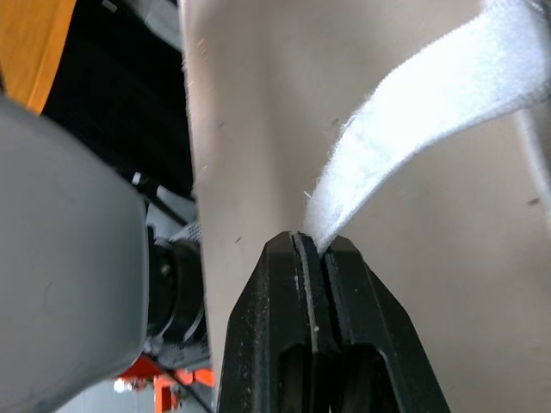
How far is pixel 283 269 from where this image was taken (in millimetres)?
68

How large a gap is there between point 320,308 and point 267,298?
0.033 feet

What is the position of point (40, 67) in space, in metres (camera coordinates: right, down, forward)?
(-0.363, -0.214, 0.513)

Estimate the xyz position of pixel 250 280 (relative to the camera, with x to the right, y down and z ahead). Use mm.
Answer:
(-5, 15, 71)

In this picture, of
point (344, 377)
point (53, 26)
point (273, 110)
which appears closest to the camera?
point (344, 377)

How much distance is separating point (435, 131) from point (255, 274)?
0.151 ft

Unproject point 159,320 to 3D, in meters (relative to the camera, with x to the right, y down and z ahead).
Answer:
(-0.094, 0.091, 0.269)

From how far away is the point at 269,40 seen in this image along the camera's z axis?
0.640ft

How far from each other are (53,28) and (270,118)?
1.746 ft

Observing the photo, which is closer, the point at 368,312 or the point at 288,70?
the point at 368,312

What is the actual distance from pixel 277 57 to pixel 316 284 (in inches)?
6.16

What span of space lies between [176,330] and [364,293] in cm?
25.3

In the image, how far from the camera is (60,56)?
518 millimetres

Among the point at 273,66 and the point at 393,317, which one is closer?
the point at 393,317

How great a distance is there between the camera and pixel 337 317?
0.060 metres

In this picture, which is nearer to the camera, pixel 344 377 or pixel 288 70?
pixel 344 377

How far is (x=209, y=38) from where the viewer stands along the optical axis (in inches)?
9.17

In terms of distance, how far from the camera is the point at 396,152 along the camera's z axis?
2.71 inches

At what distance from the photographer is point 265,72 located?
0.625ft

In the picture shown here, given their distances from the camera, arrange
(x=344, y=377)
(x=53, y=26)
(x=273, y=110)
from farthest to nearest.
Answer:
(x=53, y=26) → (x=273, y=110) → (x=344, y=377)

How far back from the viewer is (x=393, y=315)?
0.063 m

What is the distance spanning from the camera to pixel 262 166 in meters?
0.172
